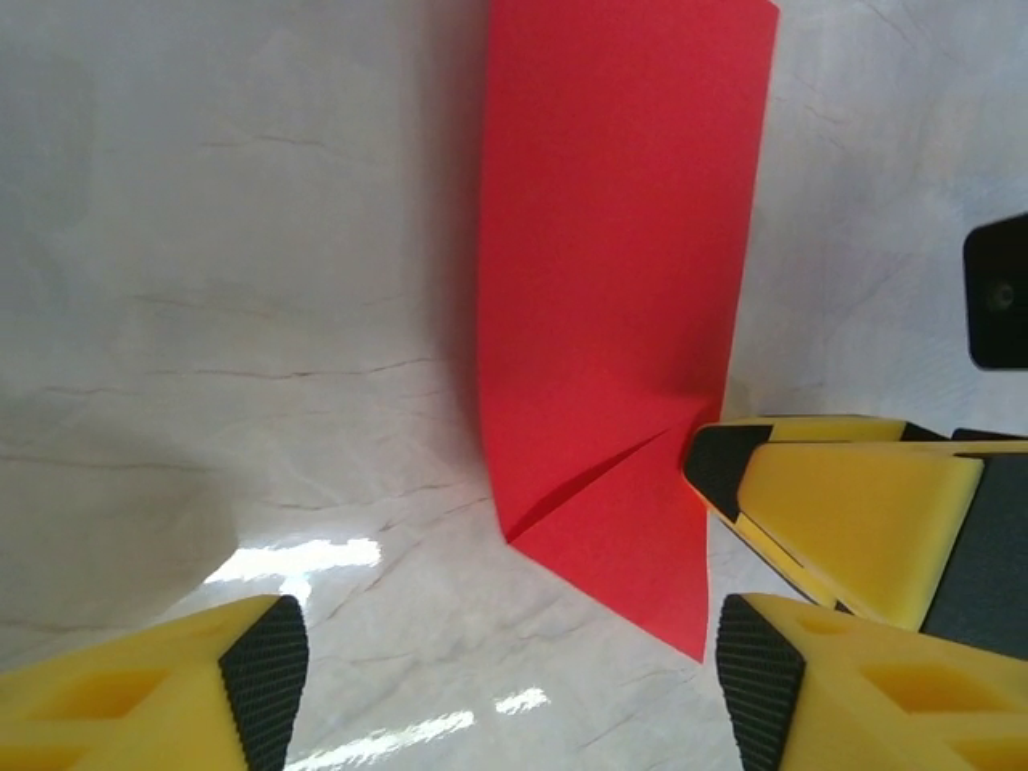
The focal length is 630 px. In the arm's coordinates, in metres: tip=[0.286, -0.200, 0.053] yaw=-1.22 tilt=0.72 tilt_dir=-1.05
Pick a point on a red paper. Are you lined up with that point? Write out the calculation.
Red paper: at (627, 105)
Going straight down, the gripper lands at: (383, 527)
Gap right in the picture ≈ 0.059 m
Gap up in the picture ≈ 0.075 m
Picture right, in the arm's axes = (cos(yaw), sin(yaw)) = (cos(-1.22), sin(-1.22)) = (0.344, -0.939)
Picture up, in the arm's axes = (-sin(yaw), cos(yaw)) = (0.939, 0.344)
Move = gap right × picture right + gap up × picture up = 0.059 × (0.344, -0.939) + 0.075 × (0.939, 0.344) = (0.091, -0.030) m
Goal = tip + move = (0.286, -0.200) + (0.091, -0.030) = (0.377, -0.230) m
Length of the move = √(0.091² + (-0.030)²) = 0.096 m
Lined up (within 0.02 m)? 0.096 ≥ 0.02, so no
